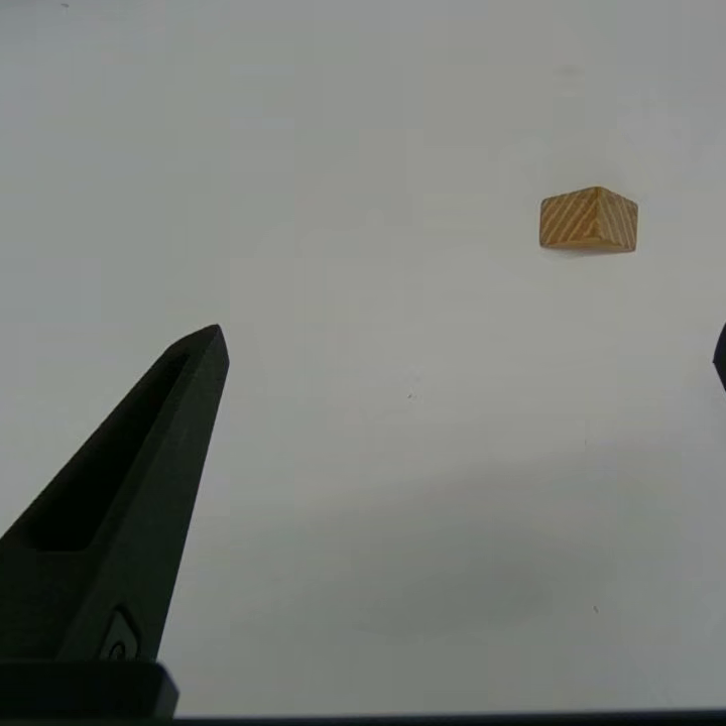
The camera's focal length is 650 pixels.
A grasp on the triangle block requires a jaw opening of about 3.1 centimeters.
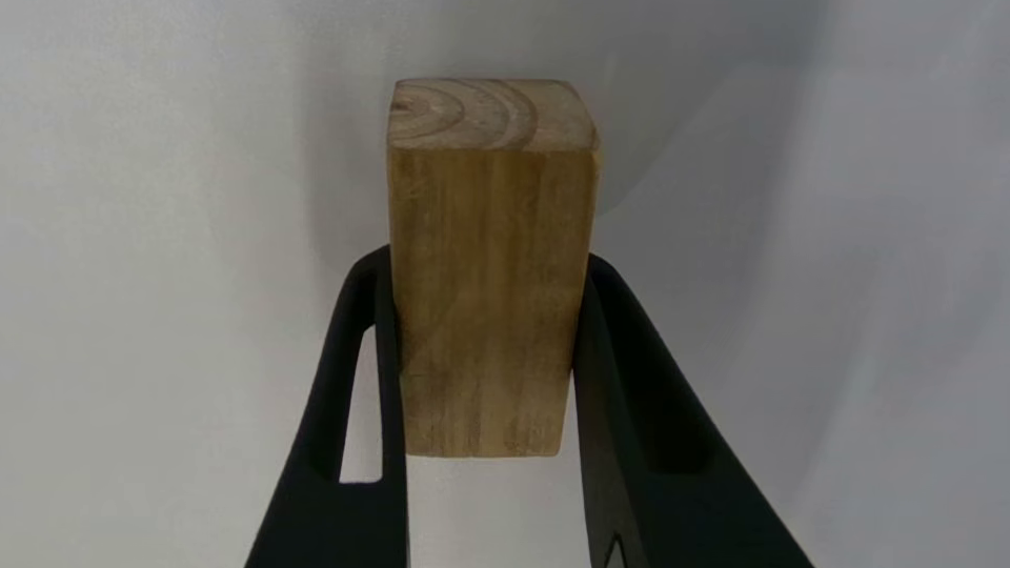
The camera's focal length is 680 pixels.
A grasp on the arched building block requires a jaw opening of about 2.9 centimeters.
